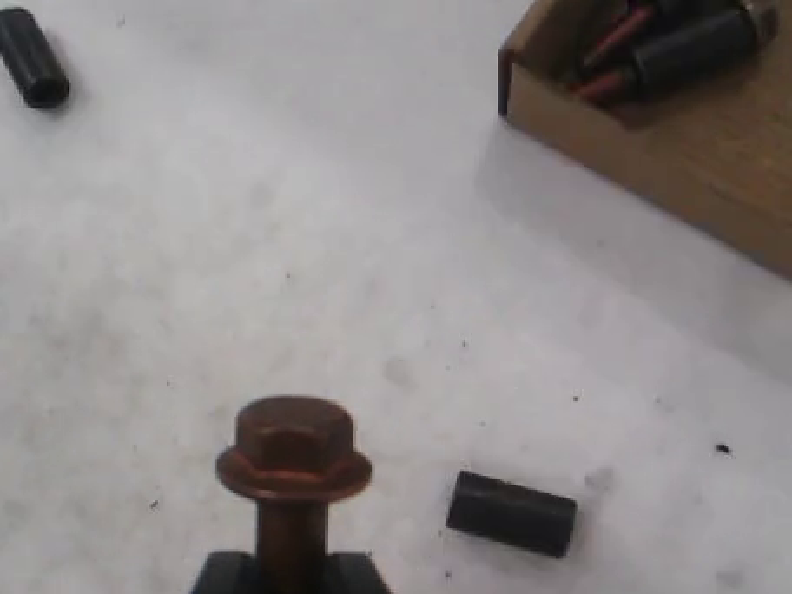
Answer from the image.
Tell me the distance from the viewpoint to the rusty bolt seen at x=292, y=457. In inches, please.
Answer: 4.2 inches.
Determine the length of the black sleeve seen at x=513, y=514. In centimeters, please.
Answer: 3.3 centimeters.
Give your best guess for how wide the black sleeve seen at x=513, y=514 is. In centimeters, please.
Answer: 1.8 centimeters.
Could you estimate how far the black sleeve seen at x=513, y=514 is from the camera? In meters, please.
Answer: 0.241 meters.
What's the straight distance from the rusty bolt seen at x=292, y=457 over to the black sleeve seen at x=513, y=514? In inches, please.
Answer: 5.9 inches.
